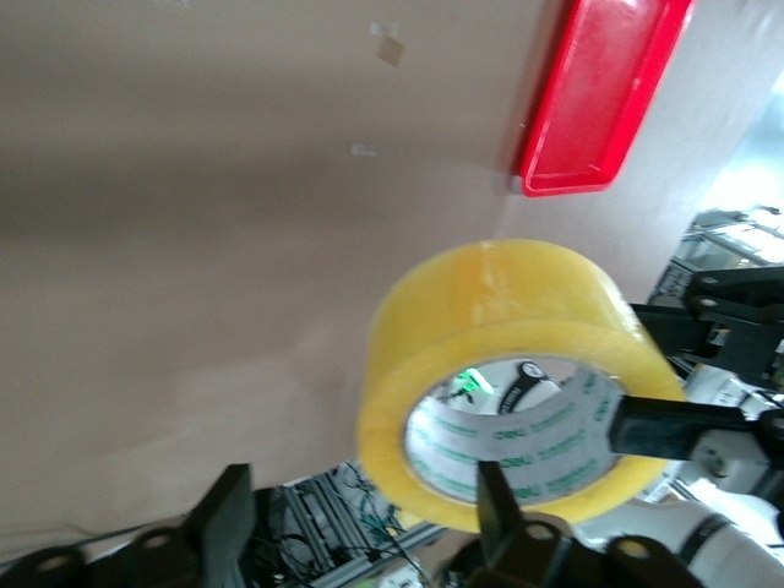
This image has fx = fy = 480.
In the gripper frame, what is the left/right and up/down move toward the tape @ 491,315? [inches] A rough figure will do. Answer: Go 2 inches to the right and 2 inches up.
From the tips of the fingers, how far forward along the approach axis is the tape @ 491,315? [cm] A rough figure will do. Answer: 4 centimeters from the fingertips.
